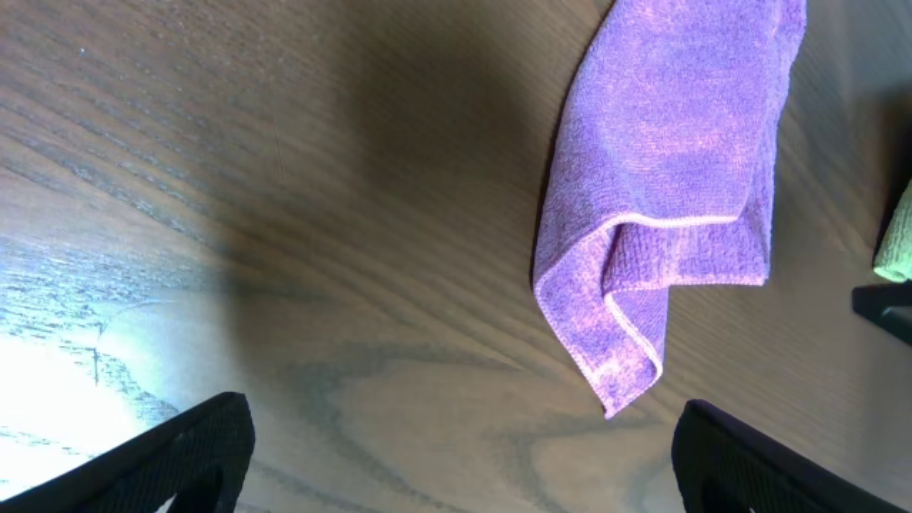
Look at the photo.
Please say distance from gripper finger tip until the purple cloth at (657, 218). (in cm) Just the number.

17

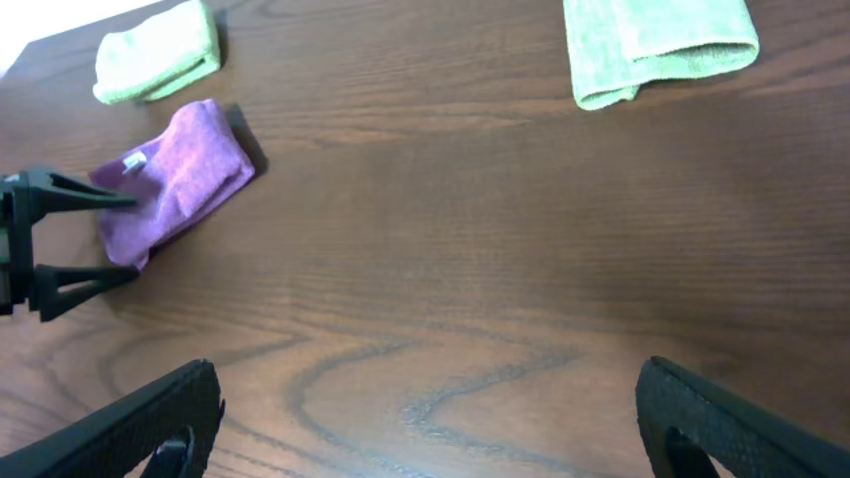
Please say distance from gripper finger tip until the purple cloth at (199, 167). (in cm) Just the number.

40

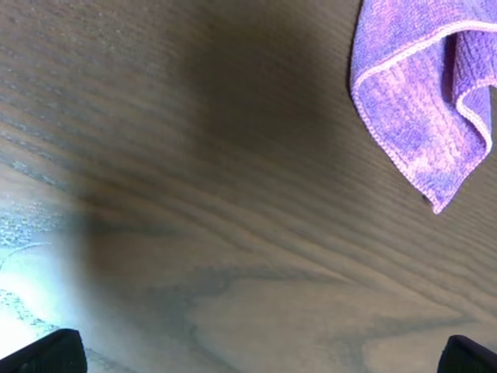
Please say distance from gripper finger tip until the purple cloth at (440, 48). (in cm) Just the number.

22

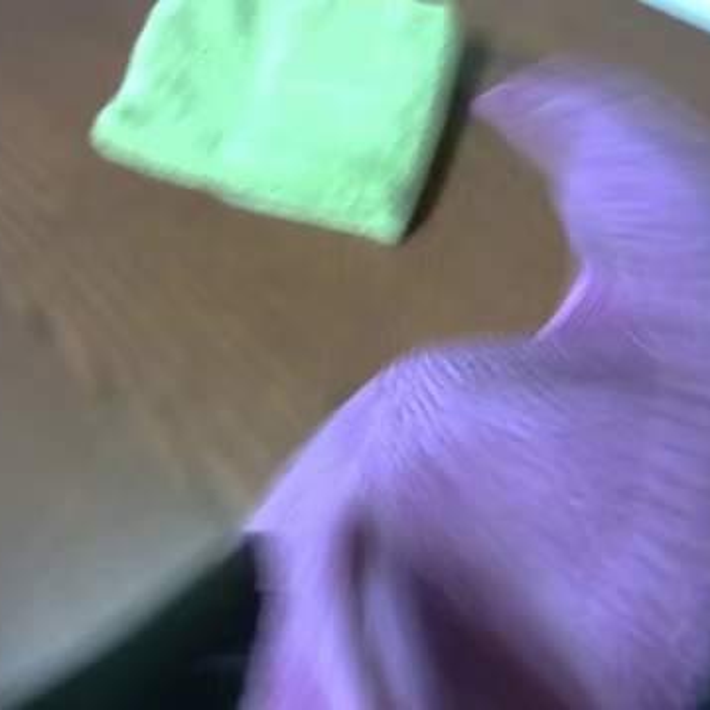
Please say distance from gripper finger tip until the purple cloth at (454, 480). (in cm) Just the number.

15

